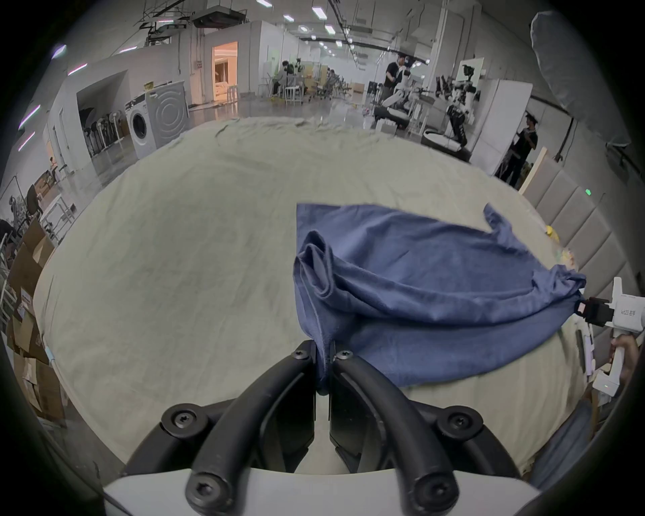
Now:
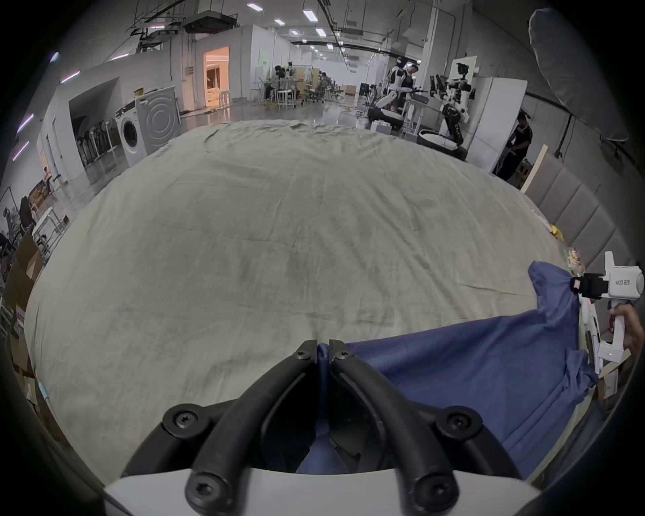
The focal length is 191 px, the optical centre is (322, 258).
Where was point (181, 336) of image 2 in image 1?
[193, 289]
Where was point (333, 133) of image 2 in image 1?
[334, 131]
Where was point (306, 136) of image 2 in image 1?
[309, 133]
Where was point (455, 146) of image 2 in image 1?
[458, 147]
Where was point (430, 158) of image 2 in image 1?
[426, 156]
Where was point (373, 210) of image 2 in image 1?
[360, 199]
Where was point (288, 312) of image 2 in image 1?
[281, 272]
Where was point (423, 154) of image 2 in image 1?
[418, 153]
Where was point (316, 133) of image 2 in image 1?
[318, 131]
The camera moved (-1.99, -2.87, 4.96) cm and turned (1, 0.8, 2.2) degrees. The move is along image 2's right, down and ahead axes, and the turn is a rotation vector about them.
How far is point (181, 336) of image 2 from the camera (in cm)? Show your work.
In image 1: (193, 289)
Lens distortion: too large to triangulate
Estimated depth ≈ 14.3 cm
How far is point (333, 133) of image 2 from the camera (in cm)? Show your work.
In image 1: (334, 131)
Lens distortion: too large to triangulate
Estimated depth ≈ 57.3 cm
